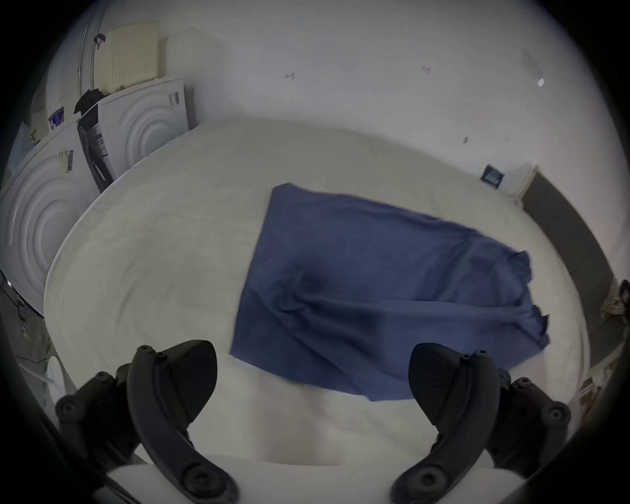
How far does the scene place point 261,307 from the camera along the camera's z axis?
0.195m

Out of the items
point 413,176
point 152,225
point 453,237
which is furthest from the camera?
point 413,176

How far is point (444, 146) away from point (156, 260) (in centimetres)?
122.8

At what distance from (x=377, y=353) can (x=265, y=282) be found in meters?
0.152

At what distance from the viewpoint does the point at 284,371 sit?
0.157 meters

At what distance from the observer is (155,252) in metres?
0.215

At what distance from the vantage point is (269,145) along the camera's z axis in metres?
0.460

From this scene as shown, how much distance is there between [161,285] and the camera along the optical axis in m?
0.188

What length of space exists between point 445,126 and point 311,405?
3.860 ft

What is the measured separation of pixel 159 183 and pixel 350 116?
0.878 m

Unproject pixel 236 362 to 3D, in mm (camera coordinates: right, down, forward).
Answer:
(-79, 109, 155)

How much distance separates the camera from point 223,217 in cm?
27.1

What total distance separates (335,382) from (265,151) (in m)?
0.509

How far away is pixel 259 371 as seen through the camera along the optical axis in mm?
154

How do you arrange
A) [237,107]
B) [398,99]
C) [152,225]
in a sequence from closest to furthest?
[152,225] → [398,99] → [237,107]

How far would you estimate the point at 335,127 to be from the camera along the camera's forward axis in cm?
71.3

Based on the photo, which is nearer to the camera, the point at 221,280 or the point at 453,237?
the point at 221,280

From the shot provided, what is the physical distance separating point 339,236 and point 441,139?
97.0 centimetres

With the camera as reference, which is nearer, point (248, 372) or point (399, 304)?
point (248, 372)

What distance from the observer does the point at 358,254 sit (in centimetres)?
25.8

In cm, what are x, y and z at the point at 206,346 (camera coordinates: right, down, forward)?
(-5.4, 4.6, 7.6)

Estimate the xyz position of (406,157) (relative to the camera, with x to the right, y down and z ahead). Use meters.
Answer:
(0.341, -0.357, 0.587)

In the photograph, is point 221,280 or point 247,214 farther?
point 247,214
